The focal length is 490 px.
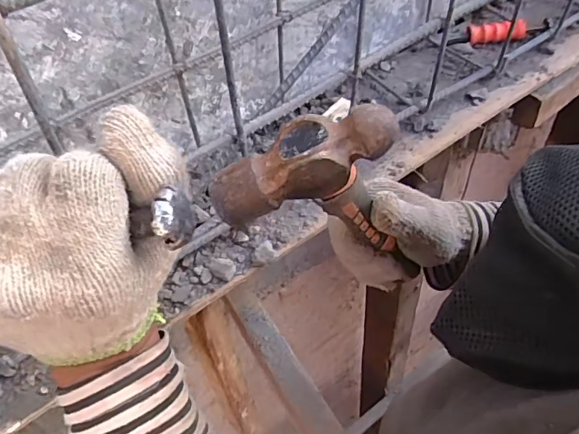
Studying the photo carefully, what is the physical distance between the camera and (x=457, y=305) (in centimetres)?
29.6

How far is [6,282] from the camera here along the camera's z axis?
0.18 m

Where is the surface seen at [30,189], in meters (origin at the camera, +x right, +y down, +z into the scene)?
(-0.099, -0.011, 0.188)

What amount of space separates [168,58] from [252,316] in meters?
0.35

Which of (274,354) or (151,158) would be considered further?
(274,354)

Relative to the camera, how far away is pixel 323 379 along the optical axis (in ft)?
5.16

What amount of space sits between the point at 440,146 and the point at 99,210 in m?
0.57

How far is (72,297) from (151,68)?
1.409ft

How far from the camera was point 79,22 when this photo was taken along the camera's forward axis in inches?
18.87

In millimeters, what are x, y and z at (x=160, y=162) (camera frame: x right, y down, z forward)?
(-53, -22, 201)

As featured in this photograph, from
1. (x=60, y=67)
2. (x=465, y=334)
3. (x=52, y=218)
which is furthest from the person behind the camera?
(x=60, y=67)

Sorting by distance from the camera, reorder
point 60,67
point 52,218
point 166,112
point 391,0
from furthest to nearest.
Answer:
point 391,0, point 166,112, point 60,67, point 52,218

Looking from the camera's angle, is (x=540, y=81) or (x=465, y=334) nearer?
(x=465, y=334)

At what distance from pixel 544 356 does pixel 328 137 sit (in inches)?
6.16

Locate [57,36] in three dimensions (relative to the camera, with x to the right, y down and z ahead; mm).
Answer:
(-225, -175, 474)

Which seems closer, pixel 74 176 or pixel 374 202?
pixel 74 176

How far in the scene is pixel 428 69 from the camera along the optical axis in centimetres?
76.9

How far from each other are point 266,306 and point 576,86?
720 millimetres

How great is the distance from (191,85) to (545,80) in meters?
0.53

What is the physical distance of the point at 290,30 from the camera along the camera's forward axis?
64.8cm

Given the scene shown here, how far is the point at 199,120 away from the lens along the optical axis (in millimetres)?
640

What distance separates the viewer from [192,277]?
0.55 meters

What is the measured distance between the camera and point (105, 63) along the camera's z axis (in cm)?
51.9
